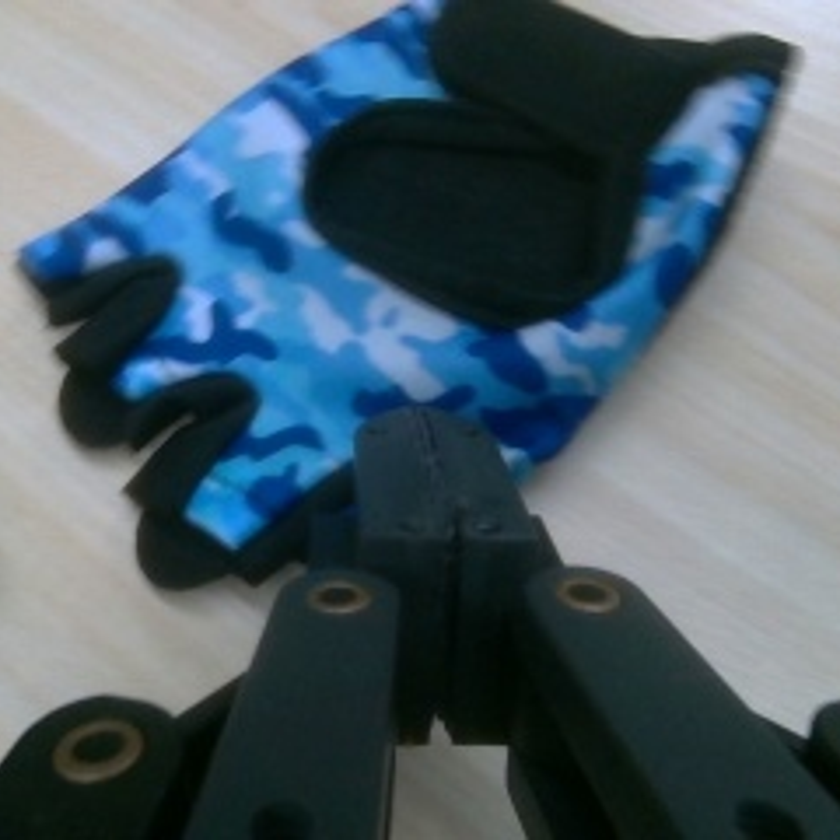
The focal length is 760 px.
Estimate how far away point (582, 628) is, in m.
0.066
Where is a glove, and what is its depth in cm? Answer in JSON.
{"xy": [421, 236], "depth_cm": 11.4}
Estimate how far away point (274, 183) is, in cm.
13.4
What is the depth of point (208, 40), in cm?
16.1
